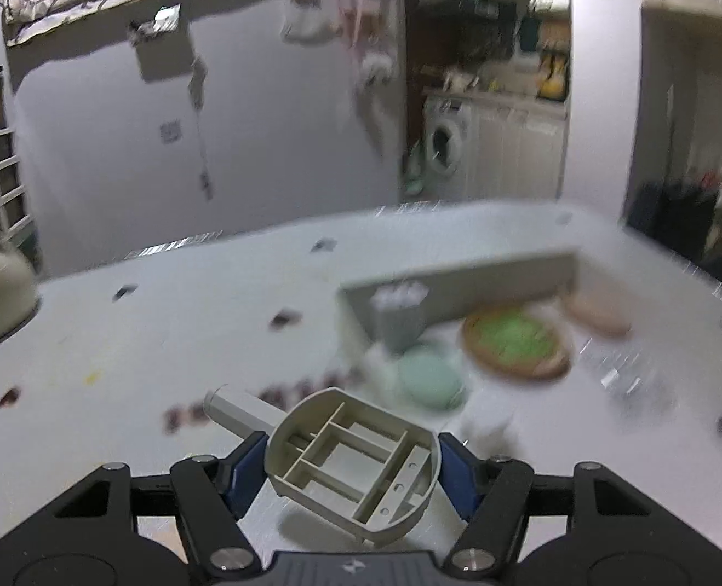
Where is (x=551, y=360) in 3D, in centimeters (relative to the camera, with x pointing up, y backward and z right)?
(-5.0, -29.5, 15.0)

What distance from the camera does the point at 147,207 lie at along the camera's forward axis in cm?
103.3

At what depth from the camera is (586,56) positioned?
4.789 feet

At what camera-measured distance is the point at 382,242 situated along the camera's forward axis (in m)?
0.53

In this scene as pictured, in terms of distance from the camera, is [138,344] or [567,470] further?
[138,344]

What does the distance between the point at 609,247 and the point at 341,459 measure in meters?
0.57

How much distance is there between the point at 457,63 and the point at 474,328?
11.339ft

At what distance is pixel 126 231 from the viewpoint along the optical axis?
103.7cm

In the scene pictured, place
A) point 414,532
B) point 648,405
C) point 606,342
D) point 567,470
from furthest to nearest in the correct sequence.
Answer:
1. point 606,342
2. point 648,405
3. point 567,470
4. point 414,532

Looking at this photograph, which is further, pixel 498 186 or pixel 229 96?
pixel 498 186

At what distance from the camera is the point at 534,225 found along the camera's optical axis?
0.59m

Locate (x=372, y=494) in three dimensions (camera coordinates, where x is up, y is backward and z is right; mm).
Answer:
(-67, -124, 4)

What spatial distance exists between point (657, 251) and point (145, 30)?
121.1 cm

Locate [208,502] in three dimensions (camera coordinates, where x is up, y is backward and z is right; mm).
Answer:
(-43, -74, -32)

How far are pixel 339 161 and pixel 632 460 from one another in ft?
3.61

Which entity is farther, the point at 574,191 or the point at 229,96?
the point at 574,191

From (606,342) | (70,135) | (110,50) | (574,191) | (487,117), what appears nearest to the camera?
(606,342)

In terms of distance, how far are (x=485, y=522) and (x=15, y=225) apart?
1213mm

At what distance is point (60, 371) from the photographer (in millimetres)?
304

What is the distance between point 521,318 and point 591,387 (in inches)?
3.72

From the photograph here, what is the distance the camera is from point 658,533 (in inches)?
2.05

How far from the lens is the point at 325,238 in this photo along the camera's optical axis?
54.2 cm

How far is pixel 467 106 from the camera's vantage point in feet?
8.26
